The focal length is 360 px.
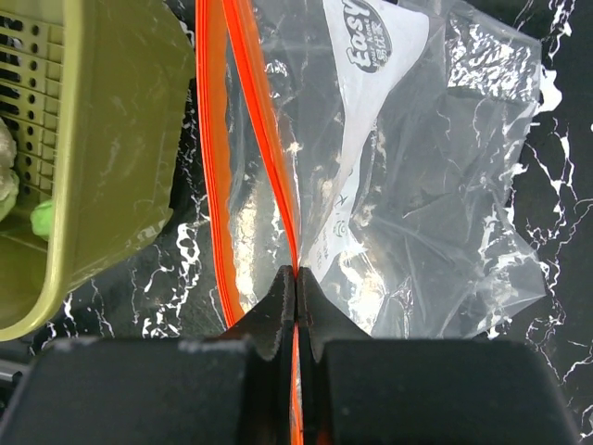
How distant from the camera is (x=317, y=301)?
0.334 feet

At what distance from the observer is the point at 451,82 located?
29.5 centimetres

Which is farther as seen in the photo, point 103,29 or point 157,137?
point 157,137

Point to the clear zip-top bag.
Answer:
(435, 185)

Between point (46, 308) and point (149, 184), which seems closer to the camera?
point (46, 308)

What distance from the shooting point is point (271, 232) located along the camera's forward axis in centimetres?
35.5

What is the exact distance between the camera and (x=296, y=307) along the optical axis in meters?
0.104

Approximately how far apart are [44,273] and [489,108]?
0.395m

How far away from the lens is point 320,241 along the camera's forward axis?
1.078 ft

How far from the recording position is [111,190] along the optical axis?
244 mm

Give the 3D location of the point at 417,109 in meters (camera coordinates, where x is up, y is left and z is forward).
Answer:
(0.098, -0.099, 0.305)

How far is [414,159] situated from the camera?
12.39 inches

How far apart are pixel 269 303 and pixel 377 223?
9.76 inches

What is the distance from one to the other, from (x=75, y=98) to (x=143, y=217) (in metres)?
0.132

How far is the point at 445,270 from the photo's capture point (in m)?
0.331

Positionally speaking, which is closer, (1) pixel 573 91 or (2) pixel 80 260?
(2) pixel 80 260

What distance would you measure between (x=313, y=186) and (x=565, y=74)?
0.704 feet

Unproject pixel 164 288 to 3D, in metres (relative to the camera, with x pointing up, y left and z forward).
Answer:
(-0.069, 0.150, 0.399)
